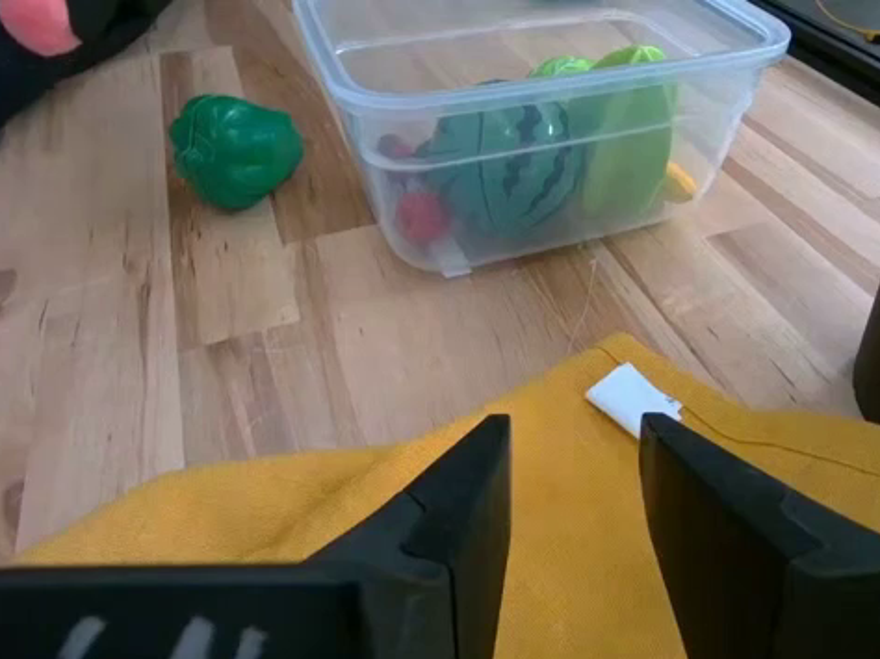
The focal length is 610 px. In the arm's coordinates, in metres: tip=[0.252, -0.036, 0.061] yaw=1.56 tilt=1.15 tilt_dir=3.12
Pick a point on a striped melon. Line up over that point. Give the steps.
Striped melon: at (515, 158)
Going straight down, the gripper lands at: (557, 601)
Offset right in the picture ~ -0.013 m
Offset up in the picture ~ 0.134 m
Picture right, in the arm's axes = (cos(yaw), sin(yaw)) = (cos(1.56), sin(1.56)) = (0.011, 1.000)
Picture up, in the arm's axes = (-sin(yaw), cos(yaw)) = (-1.000, 0.011)
Move = offset right * picture right + offset up * picture up = -0.013 * (0.011, 1.000) + 0.134 * (-1.000, 0.011) = (-0.134, -0.012) m
Goal = tip + move = (0.252, -0.036) + (-0.134, -0.012) = (0.118, -0.048) m
Distance to move = sqrt((-0.134)**2 + (-0.012)**2) = 0.135 m
Already lined up (within 0.02 m)? 0.135 >= 0.02, so no
